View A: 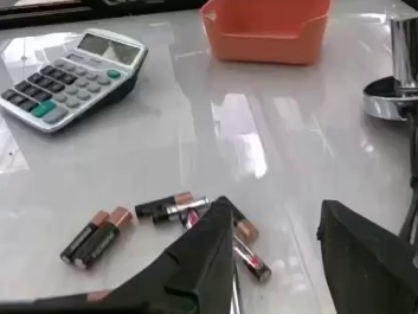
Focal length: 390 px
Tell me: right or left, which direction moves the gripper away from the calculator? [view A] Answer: Right.
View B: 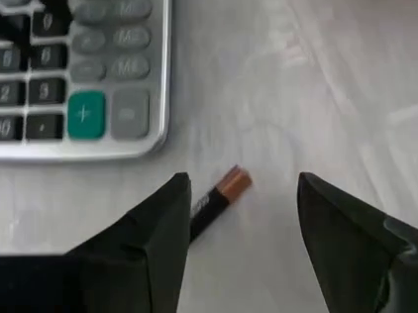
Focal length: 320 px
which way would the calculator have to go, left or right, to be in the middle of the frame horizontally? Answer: Right.
